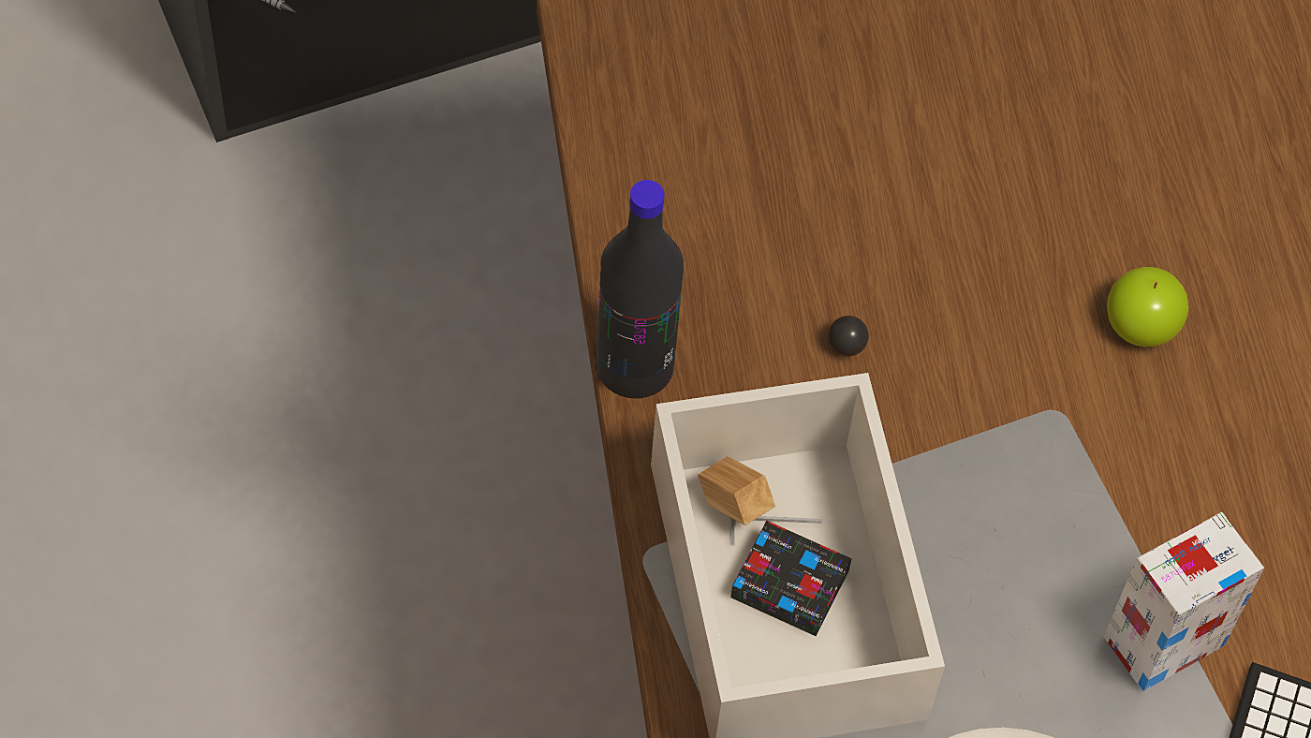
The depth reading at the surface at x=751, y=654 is 264 cm.
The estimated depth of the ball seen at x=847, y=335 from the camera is 278 cm.
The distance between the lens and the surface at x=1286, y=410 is 280 cm.
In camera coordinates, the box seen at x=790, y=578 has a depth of 265 cm.
